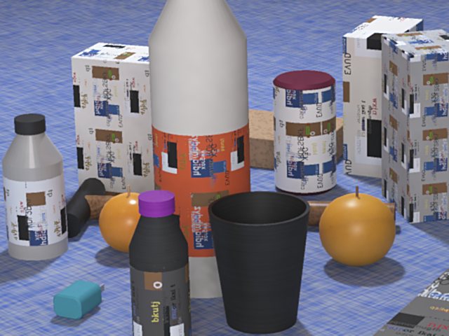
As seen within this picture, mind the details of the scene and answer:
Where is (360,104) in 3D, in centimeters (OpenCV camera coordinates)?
(14.6, -6.8, 187.5)

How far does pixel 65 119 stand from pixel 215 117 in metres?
0.63

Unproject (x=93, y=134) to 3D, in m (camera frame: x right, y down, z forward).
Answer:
(-0.137, -0.035, 1.837)

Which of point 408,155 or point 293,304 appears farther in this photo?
point 408,155

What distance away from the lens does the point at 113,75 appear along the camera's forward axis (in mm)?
1805

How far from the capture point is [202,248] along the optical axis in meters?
1.57

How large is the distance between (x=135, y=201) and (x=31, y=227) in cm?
10.3

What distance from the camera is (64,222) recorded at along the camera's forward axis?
1.70 metres

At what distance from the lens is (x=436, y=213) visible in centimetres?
175.9

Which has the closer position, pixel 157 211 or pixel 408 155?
pixel 157 211

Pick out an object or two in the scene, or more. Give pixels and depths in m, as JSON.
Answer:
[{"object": "bottle", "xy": [159, 269], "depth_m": 1.422}, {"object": "can", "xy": [304, 132], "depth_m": 1.819}]

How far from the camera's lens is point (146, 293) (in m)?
1.43

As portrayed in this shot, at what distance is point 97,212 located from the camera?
1778mm

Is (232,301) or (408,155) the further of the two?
(408,155)

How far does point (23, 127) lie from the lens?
1.66 m

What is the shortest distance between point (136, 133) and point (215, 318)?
331 millimetres

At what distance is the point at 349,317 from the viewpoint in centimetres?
153.6

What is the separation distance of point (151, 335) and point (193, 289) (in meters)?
0.15
